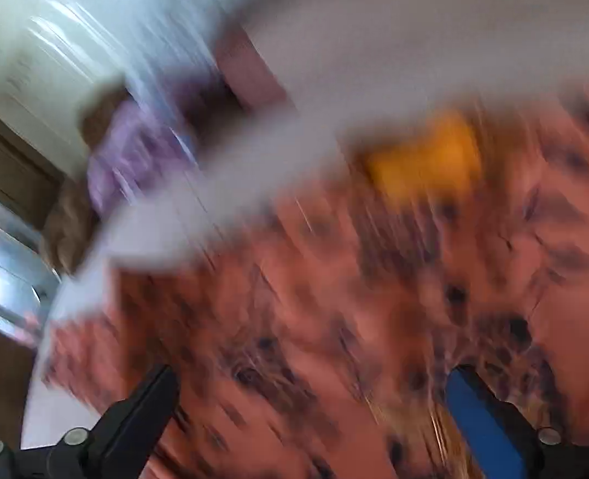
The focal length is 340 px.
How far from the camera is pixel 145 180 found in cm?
48.3

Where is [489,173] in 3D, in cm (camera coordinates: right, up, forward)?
(14.0, 5.0, 21.1)

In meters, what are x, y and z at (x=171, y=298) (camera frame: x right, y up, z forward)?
(-0.119, -0.055, 0.307)

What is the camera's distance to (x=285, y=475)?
174 millimetres

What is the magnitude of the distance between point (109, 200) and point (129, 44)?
10.68 inches

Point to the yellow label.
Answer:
[430,156]

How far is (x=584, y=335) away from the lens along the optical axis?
0.124 metres

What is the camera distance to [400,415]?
0.164 metres

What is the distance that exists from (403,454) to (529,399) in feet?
0.246

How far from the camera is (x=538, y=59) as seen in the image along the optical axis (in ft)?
0.890

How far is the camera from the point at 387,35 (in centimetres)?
33.6

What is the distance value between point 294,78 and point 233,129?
0.113 m

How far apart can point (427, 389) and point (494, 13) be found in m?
0.399

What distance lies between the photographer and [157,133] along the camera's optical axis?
1.458 feet

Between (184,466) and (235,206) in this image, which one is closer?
(184,466)

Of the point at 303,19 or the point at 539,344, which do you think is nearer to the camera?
the point at 539,344

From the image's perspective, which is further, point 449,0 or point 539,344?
point 449,0

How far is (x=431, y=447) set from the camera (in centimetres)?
14.4
